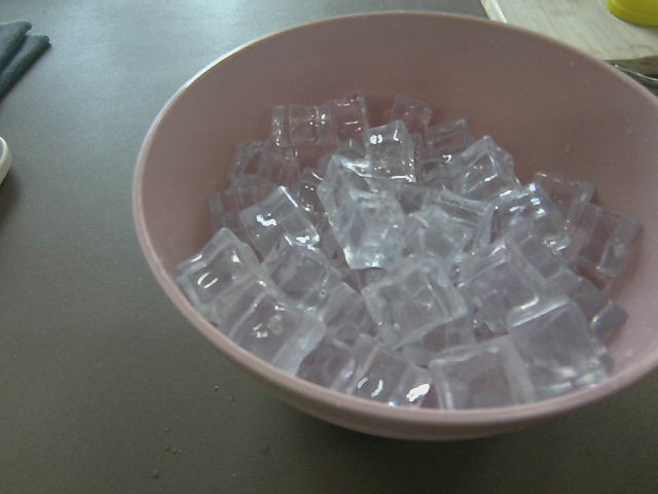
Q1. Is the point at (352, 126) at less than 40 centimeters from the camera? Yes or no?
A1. yes

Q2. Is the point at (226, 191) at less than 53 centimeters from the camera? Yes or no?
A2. yes

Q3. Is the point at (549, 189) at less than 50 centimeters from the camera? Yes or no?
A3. yes

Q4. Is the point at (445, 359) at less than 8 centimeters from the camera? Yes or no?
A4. no

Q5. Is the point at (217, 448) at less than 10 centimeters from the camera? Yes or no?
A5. no

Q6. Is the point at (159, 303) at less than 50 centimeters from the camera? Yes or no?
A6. yes

